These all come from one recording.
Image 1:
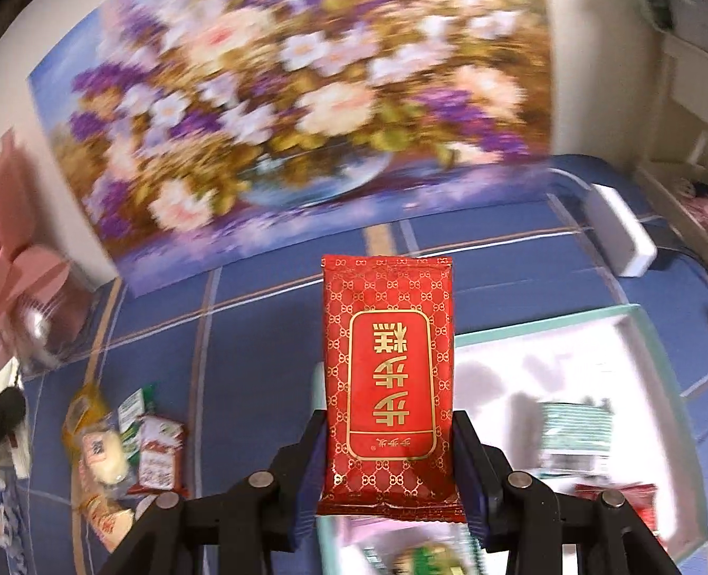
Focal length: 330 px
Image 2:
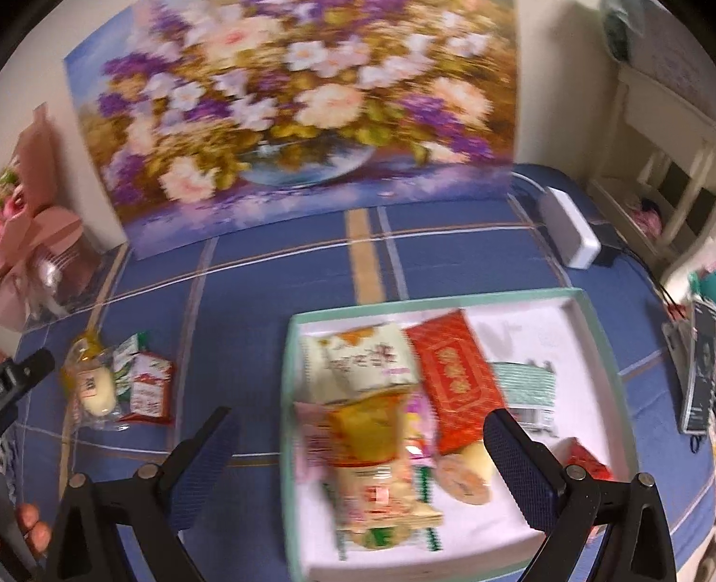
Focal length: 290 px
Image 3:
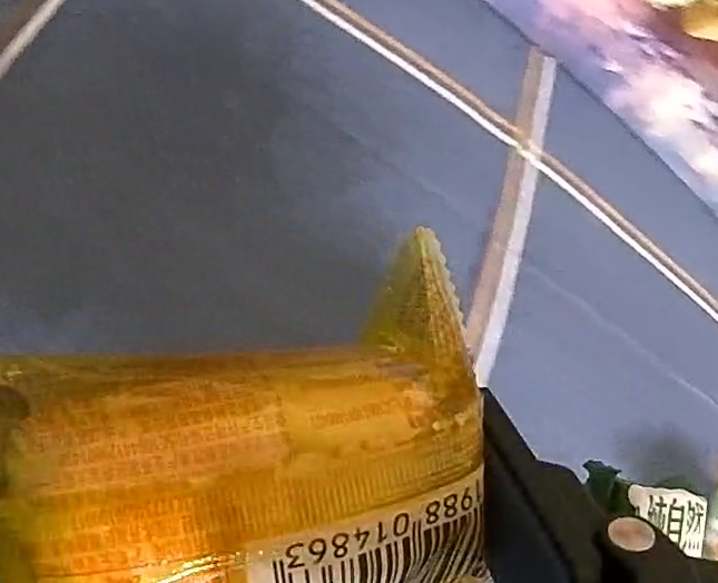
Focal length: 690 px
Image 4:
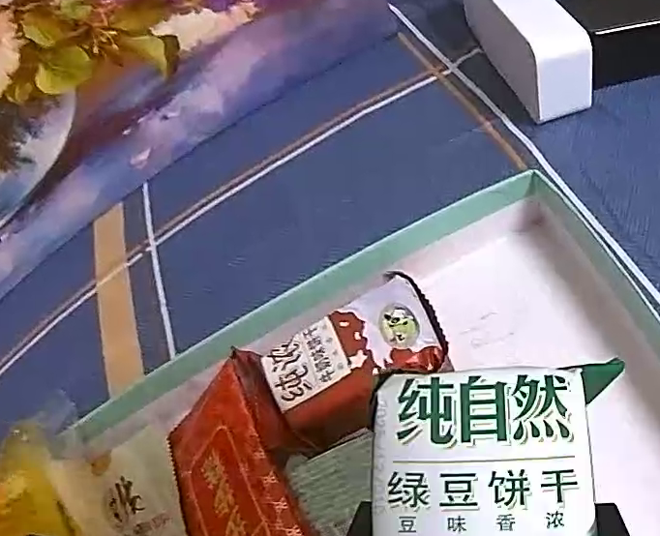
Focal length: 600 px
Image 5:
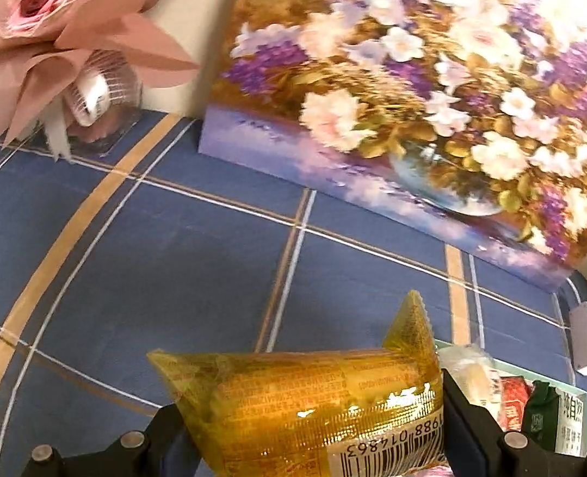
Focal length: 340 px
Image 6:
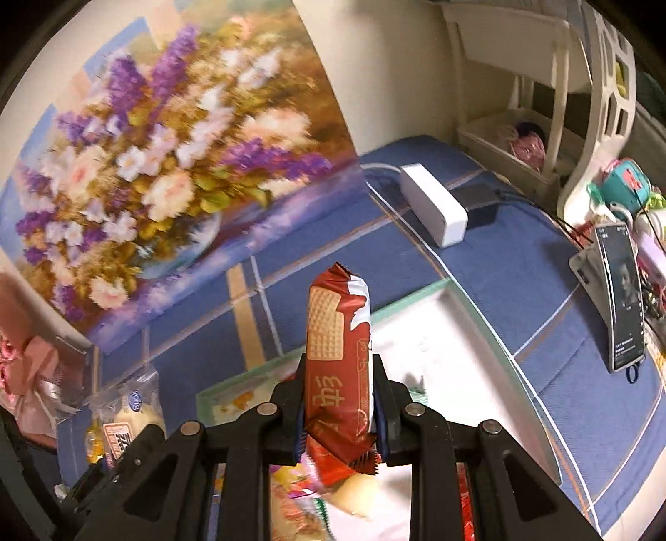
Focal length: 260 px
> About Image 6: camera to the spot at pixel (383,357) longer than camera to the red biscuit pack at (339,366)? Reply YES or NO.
YES
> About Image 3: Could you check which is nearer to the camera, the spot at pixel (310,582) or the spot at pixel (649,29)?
the spot at pixel (310,582)
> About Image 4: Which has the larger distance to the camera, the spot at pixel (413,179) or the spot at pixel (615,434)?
the spot at pixel (413,179)
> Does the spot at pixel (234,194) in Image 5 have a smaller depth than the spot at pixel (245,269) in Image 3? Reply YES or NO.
NO
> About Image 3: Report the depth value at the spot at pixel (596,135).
342 millimeters
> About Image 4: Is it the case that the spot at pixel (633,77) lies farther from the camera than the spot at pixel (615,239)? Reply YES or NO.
YES
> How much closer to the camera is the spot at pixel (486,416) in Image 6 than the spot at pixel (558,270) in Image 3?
116 millimeters
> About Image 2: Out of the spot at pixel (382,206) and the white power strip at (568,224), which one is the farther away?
the spot at pixel (382,206)
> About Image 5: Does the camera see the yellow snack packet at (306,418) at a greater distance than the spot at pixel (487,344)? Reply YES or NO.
NO
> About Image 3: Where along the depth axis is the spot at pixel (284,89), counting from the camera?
244 millimeters
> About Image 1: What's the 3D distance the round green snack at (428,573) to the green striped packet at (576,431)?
139 millimeters
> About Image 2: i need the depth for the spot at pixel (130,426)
226 millimeters
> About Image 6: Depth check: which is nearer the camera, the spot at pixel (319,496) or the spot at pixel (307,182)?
the spot at pixel (319,496)
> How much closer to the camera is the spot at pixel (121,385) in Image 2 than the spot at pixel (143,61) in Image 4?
118 millimeters
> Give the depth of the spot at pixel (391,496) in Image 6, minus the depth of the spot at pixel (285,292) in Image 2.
-144 millimeters
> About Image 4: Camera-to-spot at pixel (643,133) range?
256 millimeters
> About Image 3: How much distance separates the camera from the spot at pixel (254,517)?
87 millimeters
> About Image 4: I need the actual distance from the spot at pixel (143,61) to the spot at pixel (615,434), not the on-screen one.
335 millimeters
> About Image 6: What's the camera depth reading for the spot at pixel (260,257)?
353 millimeters
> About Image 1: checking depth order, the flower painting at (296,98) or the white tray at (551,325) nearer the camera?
the white tray
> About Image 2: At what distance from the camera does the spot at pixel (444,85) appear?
279 millimeters
